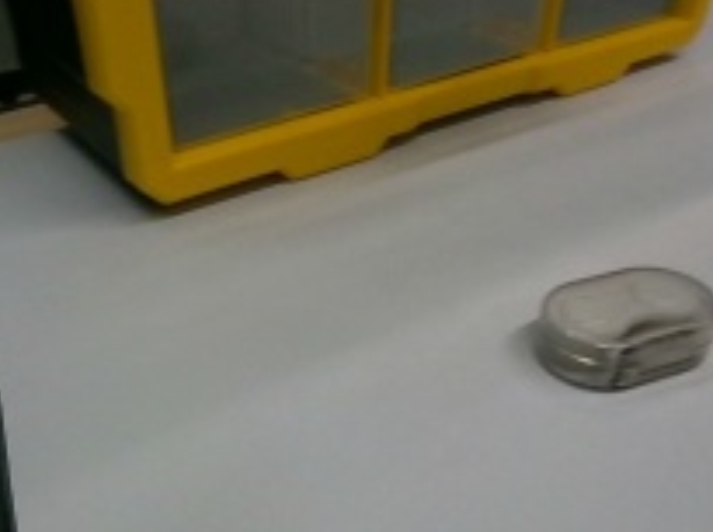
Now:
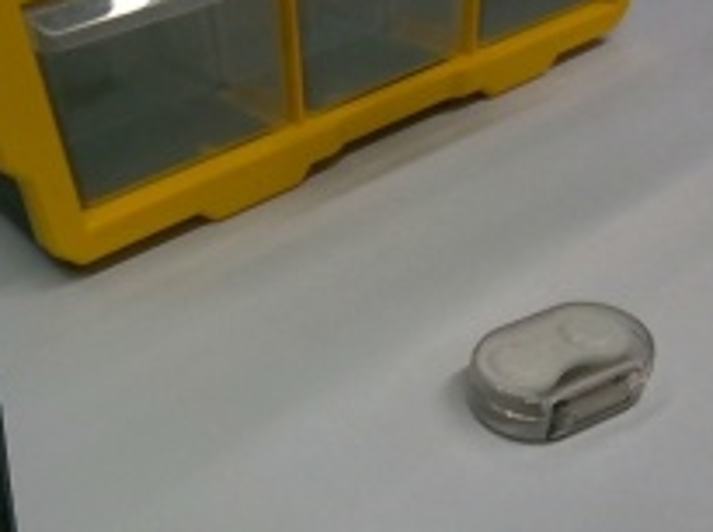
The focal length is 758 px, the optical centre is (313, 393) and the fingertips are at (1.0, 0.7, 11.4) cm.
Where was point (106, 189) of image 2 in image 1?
[195, 135]
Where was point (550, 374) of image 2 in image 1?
[619, 325]
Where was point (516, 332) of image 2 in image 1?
[587, 287]
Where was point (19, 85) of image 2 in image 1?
[132, 14]
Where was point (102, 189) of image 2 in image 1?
[192, 135]
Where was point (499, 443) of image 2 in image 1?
[563, 389]
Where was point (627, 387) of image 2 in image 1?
[693, 346]
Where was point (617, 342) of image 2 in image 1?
[685, 304]
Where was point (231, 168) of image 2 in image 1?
[313, 130]
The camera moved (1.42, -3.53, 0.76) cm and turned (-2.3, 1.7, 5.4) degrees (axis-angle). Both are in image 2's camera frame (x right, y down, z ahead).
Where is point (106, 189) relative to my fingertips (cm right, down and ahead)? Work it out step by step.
Match in image 1: (195, 135)
Lens distortion: small
Corrected for the turn = (195, 135) rotated by (2.3, -1.7, -5.4) degrees = (144, 113)
Parallax in y = 113 − 189 = -76 px
Pixels from centre = 113 − 393 = -280 px
Depth = (focal length × move down − pixels from centre × move ahead) / parallax = (758 × (-3.53) − (-280) × 0.76) / (-76) = (-2675.74 − (-212.8)) / (-76) = -2462.94 / (-76) = 32.4 cm
Right of the camera = (x − centre x) × depth / focal length = (106 − 313) × 32.4 / 758 = -8.8 cm
Down from the camera = (y − centre y) × depth / focal length = (189 − 393) × 32.4 / 758 = -8.7 cm
From the fingertips = (right, down, depth) − fingertips = (-8.8, -8.7, 32.4) − (1.0, 0.7, 11.4) = (-9.8, -9.4, 21.0) cm
Between the fingers? no
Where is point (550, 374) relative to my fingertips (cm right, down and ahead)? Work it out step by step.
Match in image 1: (619, 325)
Lens distortion: small
Corrected for the turn = (619, 325) rotated by (2.3, -1.7, -5.4) degrees = (586, 268)
Parallax in y = 268 − 374 = -106 px
Pixels from centre = 268 − 393 = -125 px
Depth = (focal length × move down − pixels from centre × move ahead) / parallax = (758 × (-3.53) − (-125) × 0.76) / (-106) = (-2675.74 − (-95)) / (-106) = -2580.74 / (-106) = 24.3 cm
Right of the camera = (x − centre x) × depth / focal length = (550 − 313) × 24.3 / 758 = 7.6 cm
Down from the camera = (y − centre y) × depth / focal length = (374 − 393) × 24.3 / 758 = -0.6 cm
From the fingertips = (right, down, depth) − fingertips = (7.6, -0.6, 24.3) − (1.0, 0.7, 11.4) = (6.6, -1.3, 12.9) cm
Between the fingers? no
